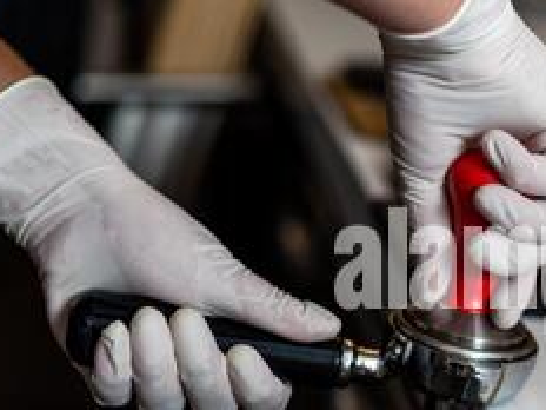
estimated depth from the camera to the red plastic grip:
88.5 cm
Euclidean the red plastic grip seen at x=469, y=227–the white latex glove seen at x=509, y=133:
6.4 cm
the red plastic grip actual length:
7.4 cm
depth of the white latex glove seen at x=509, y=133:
92.4 cm
